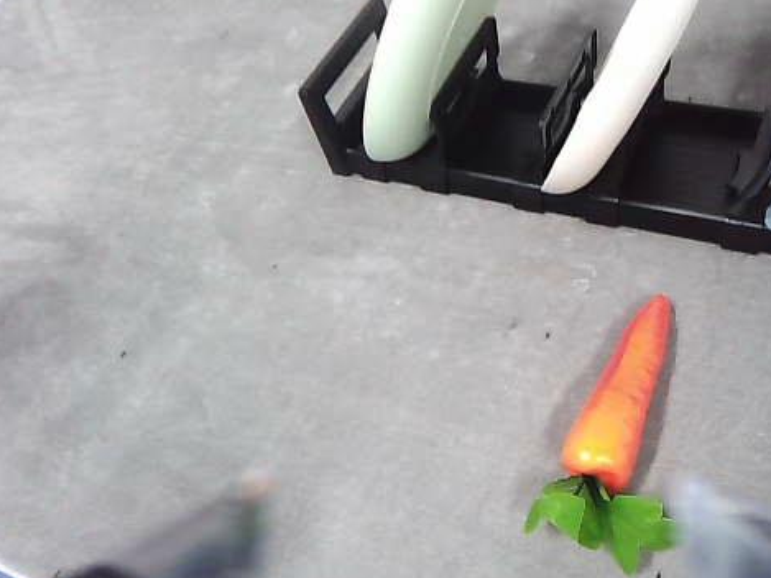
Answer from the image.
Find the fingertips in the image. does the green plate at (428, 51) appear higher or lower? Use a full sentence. In the image, the green plate at (428, 51) appears higher than the fingertips.
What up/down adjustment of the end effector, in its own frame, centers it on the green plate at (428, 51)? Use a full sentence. The TCP, moving up or down in the gripper's frame to center on the green plate at (428, 51), needs to go 79 millimetres up.
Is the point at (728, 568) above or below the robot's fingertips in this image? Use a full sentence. In the image, the point at (728, 568) is below the robot's fingertips.
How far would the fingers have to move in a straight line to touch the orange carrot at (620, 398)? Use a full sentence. From the end effector fingertips to the orange carrot at (620, 398) it is 282 millimetres.
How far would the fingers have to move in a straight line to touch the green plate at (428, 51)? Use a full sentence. From the end effector fingertips to the green plate at (428, 51) it is 367 millimetres.
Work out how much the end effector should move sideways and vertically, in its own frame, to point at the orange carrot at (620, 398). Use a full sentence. In the gripper's own frame, pointing the fingers straight at the orange carrot at (620, 398) calls for a shift of 78 millimetres to the right and 97 millimetres down.
